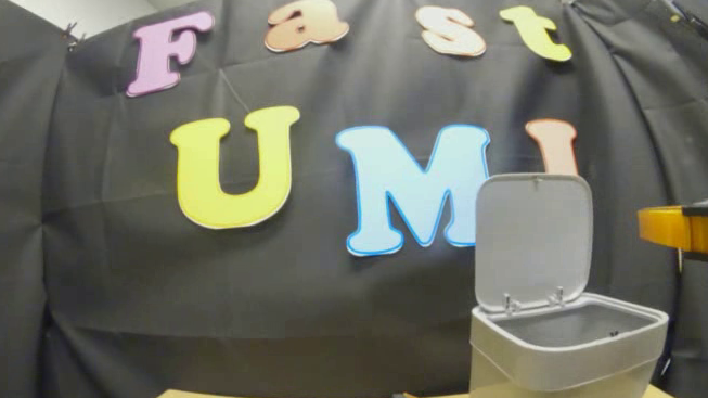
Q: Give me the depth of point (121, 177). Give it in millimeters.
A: Point (121, 177) sits about 830mm away.
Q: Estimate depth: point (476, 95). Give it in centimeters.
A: Approximately 92.0cm.
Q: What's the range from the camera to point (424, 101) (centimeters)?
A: Estimated at 90.6cm.
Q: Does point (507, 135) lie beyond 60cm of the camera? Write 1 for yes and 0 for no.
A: 1
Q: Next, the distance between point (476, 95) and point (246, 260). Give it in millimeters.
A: 803mm or so.
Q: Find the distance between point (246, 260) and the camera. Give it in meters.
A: Looks like 0.775m.
